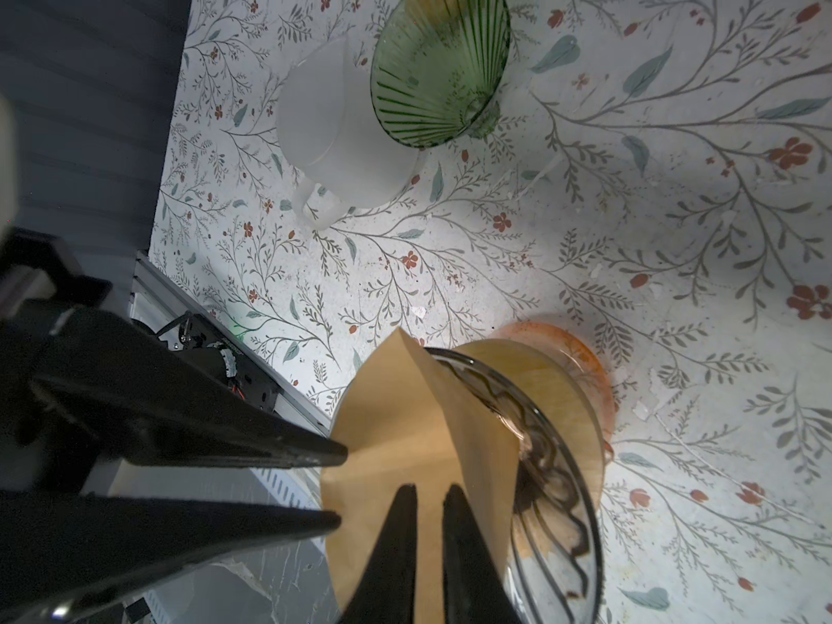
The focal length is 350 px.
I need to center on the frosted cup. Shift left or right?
left

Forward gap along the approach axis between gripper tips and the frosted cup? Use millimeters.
about 206 mm

